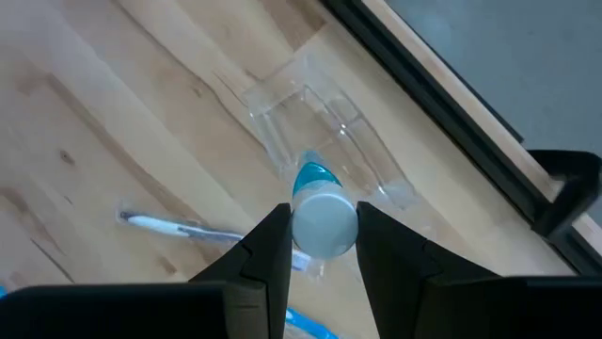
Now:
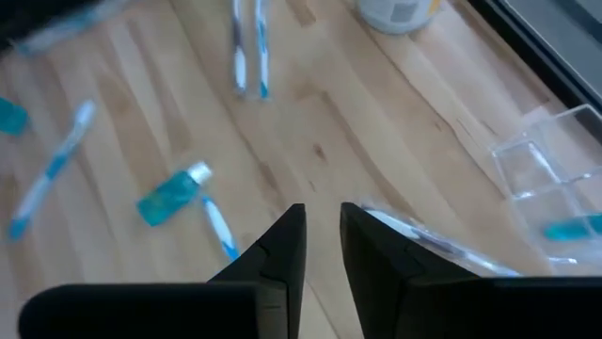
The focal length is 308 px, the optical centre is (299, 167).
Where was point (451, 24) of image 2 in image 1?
out of view
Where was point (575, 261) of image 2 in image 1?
hidden
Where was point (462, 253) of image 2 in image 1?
hidden
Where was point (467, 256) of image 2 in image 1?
hidden
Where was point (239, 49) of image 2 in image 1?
out of view
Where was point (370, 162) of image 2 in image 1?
[126, 156]
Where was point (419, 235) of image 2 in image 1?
[189, 233]
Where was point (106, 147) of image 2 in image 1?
out of view
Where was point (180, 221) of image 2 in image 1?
out of view
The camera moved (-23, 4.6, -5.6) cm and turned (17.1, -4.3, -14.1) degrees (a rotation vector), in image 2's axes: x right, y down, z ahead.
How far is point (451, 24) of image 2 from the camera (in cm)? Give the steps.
Same point in image 1: out of view, so can't triangulate
Estimated depth ≈ 39.7 cm
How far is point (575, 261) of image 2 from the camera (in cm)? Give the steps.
Same point in image 1: hidden, so can't triangulate
Estimated depth ≈ 31.0 cm
